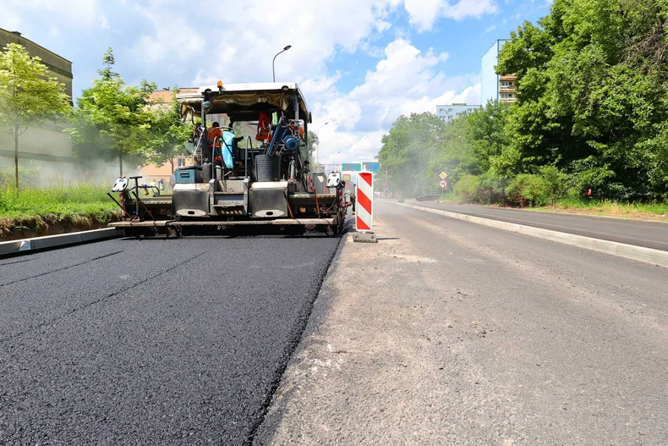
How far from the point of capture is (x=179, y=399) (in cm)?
205

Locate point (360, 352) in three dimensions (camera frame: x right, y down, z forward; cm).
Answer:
(18, 86, 273)

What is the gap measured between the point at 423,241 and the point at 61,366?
7.09 m

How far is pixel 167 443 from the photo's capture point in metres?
1.69

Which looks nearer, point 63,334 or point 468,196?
point 63,334

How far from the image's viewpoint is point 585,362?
2.59 metres

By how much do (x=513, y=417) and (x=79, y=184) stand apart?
46.3 feet

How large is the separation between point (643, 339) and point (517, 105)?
85.1 ft

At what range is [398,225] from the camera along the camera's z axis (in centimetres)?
1270

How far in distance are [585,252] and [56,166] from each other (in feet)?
119

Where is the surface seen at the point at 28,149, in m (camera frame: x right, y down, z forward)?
(-23.26, -5.68, 29.77)

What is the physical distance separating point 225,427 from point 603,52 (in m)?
23.6

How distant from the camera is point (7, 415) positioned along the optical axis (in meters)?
1.91

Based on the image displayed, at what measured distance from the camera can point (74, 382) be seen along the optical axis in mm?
2226

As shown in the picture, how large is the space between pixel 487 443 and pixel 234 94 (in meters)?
7.77

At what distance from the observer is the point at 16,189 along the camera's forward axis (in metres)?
9.97

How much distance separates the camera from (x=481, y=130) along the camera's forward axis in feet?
131

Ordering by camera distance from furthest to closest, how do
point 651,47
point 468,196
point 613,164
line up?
point 468,196, point 613,164, point 651,47

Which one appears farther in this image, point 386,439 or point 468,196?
point 468,196

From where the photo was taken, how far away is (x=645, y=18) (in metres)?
17.6

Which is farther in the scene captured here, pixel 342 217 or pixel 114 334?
pixel 342 217

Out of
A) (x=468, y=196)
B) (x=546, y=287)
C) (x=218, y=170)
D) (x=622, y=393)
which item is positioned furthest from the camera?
(x=468, y=196)

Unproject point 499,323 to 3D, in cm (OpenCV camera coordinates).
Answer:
(137, 82, 332)
